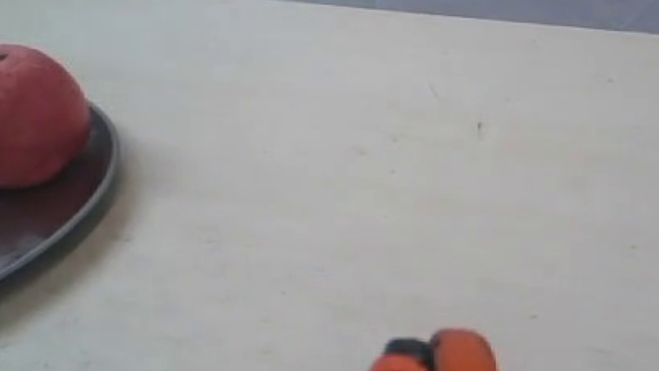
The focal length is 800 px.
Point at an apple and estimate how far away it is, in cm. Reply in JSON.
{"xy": [8, 116], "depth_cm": 43.5}
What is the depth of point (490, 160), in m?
0.500
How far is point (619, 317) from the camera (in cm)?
38.3
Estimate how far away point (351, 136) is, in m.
0.525
